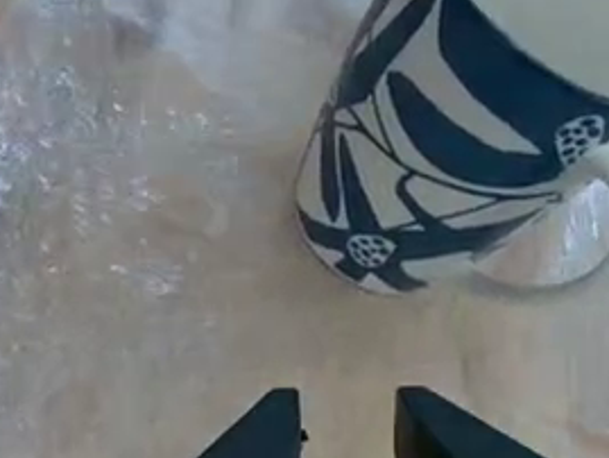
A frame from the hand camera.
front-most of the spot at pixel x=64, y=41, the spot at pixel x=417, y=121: spot at pixel x=417, y=121
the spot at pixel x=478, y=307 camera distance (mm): 265
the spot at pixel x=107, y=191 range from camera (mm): 229
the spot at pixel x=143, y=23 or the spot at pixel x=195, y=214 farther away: spot at pixel x=143, y=23
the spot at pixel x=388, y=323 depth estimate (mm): 244
